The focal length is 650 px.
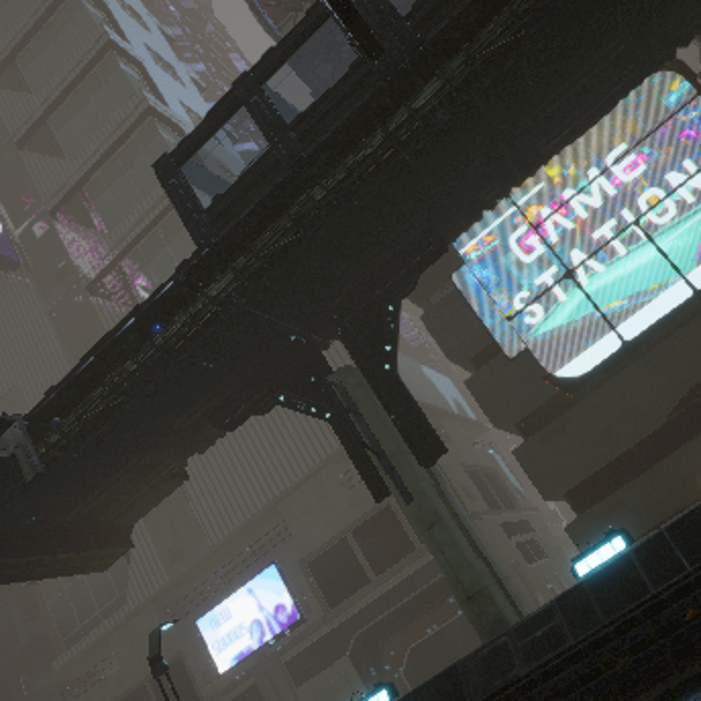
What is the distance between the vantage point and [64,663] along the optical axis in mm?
34733

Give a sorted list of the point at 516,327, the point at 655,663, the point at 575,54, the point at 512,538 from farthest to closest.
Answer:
the point at 512,538
the point at 516,327
the point at 575,54
the point at 655,663

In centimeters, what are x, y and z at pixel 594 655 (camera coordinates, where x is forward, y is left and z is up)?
(977, -398, -498)

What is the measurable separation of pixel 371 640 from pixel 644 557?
19359mm

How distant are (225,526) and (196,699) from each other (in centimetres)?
828

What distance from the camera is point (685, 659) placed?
918 centimetres

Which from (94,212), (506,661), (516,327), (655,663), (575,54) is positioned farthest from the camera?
(94,212)

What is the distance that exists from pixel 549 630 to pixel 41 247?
1546 inches

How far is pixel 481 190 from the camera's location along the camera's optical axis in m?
16.6

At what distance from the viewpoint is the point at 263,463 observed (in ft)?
103

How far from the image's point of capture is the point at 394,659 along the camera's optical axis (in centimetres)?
2606

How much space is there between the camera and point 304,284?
53.0ft

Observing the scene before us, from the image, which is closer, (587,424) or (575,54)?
(575,54)

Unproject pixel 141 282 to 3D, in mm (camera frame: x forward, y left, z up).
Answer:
(38243, 11184, 3491)

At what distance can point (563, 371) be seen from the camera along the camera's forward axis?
20.6 metres

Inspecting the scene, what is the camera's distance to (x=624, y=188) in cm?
2094

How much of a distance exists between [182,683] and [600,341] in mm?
25401

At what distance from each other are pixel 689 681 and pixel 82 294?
37253 mm

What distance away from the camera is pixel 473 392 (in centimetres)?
2226

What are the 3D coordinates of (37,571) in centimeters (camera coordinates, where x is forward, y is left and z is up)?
(2001, 911, -666)

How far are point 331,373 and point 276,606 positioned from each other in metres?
16.4

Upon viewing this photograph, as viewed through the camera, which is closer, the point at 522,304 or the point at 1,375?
the point at 522,304

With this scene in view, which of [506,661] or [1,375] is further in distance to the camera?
[1,375]
